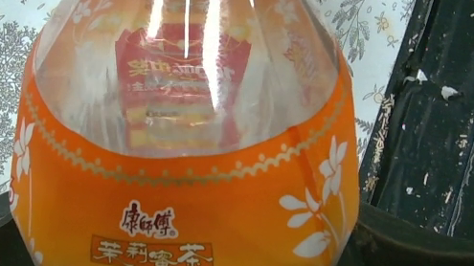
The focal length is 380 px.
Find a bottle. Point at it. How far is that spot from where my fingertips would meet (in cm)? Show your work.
Where the fingertips would meet: at (182, 167), depth ≈ 14.9 cm
Bottle: at (186, 195), depth ≈ 6.0 cm
Ahead = object depth − fingertip depth = 6.0 − 14.9 = -8.9 cm
Right of the fingertips ≈ 0.1 cm
Down from the fingertips ≈ -0.6 cm
Straight-line distance = √(ahead² + right² + down²) = √((-8.9)² + 0.1² + (-0.6)²) = 8.9 cm
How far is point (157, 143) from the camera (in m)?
0.061
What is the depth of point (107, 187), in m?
0.061
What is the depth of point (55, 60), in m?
0.074
